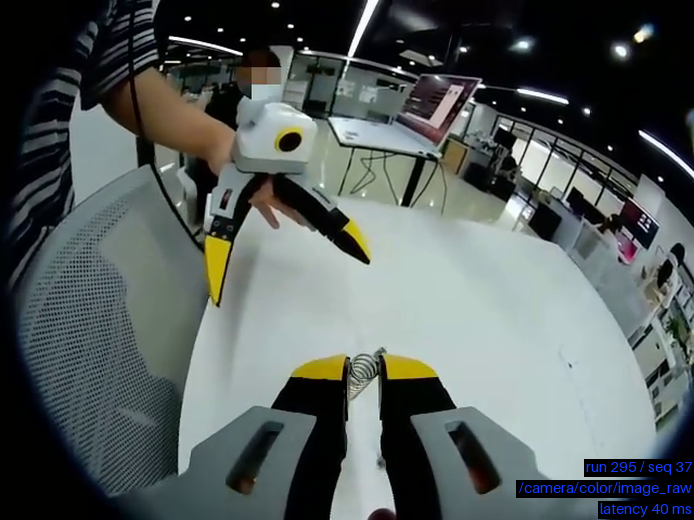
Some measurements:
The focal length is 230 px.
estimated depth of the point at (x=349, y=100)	4.496 m.
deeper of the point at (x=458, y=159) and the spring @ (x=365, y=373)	The point at (x=458, y=159).
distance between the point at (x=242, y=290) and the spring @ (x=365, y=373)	0.216 m.
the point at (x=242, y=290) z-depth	0.268 m.
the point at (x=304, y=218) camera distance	0.264 m.
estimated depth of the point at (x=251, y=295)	0.267 m.
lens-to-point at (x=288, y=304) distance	0.271 m.
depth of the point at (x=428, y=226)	0.527 m.
